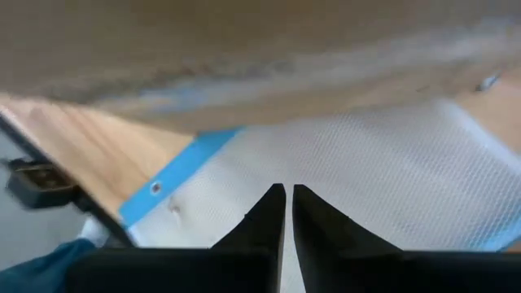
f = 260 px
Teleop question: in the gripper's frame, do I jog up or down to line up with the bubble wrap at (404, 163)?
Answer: To aim directly at the bubble wrap at (404, 163), the end effector must shift, in its own frame, down.
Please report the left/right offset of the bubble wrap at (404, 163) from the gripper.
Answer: The arm's lateral step to align the jaws with the bubble wrap is 0.12 m right.
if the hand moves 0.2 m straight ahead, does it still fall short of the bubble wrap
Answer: No.
